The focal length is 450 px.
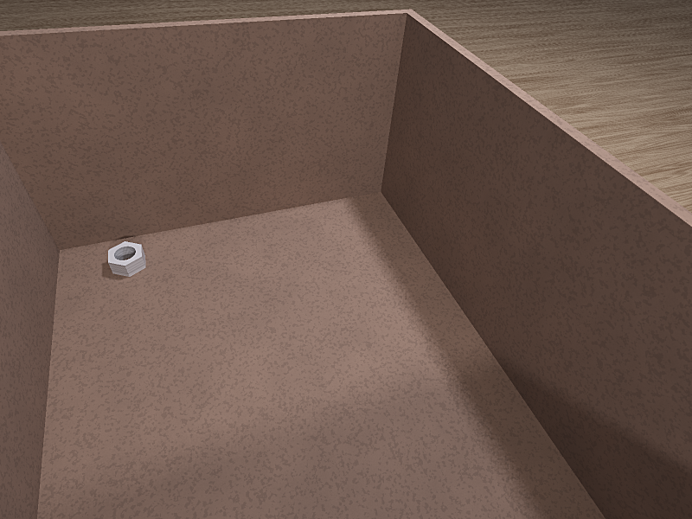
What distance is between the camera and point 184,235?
0.513 m

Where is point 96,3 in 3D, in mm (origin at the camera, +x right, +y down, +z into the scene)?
(-576, -590, 1038)

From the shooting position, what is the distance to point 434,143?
0.444m

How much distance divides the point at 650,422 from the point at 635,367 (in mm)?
35

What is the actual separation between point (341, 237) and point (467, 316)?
170 millimetres

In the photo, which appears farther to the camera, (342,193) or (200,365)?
(342,193)

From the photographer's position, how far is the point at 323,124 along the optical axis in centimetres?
49.4

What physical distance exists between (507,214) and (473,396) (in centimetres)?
16.1

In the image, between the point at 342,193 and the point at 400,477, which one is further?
the point at 342,193

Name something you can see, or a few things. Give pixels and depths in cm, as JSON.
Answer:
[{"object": "nut", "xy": [124, 254], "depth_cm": 47.7}]

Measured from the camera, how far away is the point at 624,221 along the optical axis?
26.4 cm

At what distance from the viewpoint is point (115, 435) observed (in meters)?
0.351

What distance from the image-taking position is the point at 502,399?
394 mm

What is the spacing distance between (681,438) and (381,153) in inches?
15.83

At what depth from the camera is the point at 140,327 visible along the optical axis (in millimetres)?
422

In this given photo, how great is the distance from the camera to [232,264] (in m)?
0.486

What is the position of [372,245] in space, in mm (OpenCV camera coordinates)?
(31, -17, 521)

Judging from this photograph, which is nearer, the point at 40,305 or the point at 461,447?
the point at 461,447
